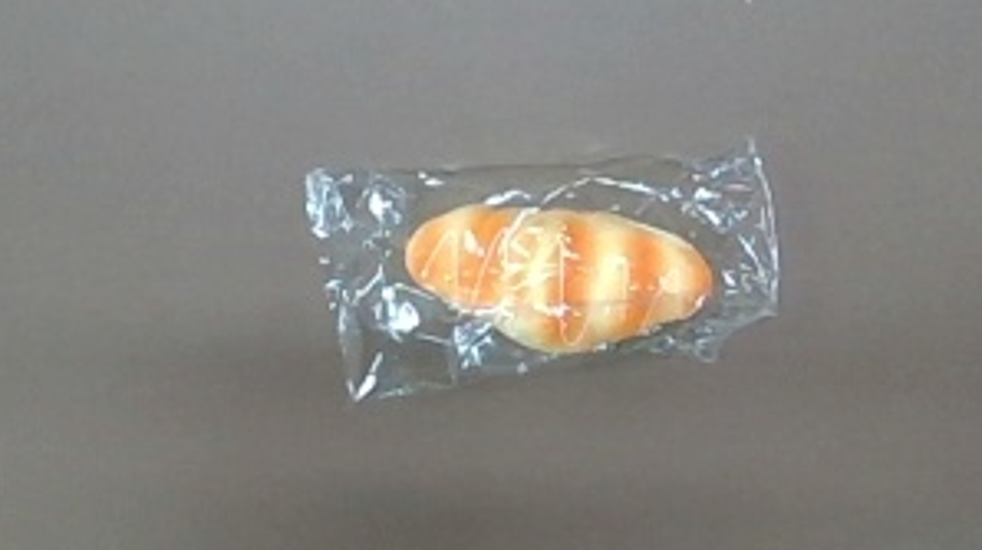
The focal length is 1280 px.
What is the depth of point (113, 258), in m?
0.595
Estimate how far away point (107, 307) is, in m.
0.600
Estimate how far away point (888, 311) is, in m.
0.587
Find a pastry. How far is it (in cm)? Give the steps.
Position in the image: (548, 275)
Endpoints: (409, 275), (711, 288)
Apparent size = √((711 − 409)² + (288 − 275)²) = 302 px
Real size ≈ 13.9 cm
Depth = focal length × real size ÷ apparent size = 1280 × 13.9 ÷ 302 = 58.9 cm
